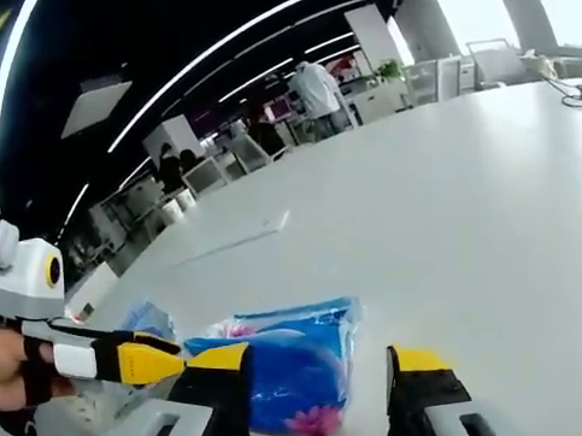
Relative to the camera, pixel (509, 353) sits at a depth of 86 millimeters.
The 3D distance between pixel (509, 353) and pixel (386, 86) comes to 3101 millimeters.
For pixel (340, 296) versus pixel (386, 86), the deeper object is pixel (386, 86).
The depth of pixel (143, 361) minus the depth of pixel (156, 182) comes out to -4963 millimeters.
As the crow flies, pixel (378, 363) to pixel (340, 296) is 75 millimeters.
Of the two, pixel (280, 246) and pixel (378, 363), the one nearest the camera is pixel (378, 363).
